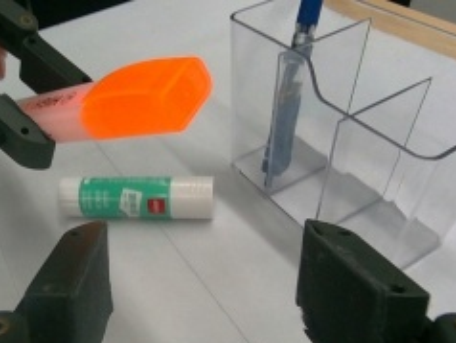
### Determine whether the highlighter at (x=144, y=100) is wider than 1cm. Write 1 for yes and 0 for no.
1

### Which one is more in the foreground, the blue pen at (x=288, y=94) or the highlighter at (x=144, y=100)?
The highlighter.

